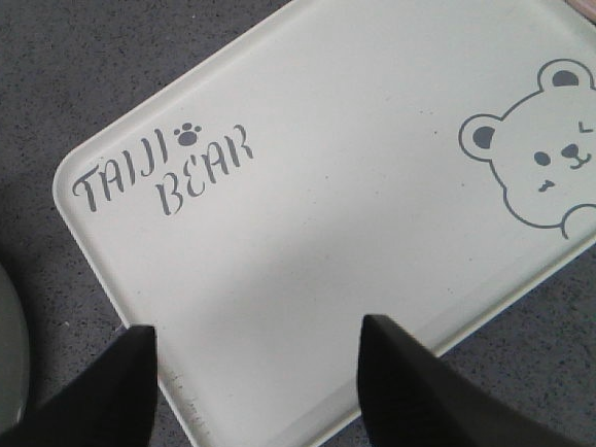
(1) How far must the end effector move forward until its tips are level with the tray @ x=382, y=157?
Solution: Around 24.5 cm
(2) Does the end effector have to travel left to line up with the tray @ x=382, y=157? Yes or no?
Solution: No
